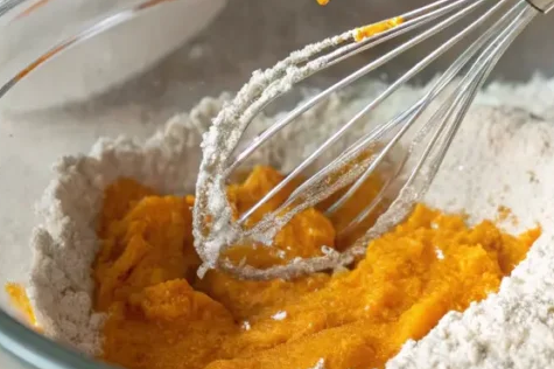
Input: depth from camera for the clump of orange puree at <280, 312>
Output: about 46.2 cm
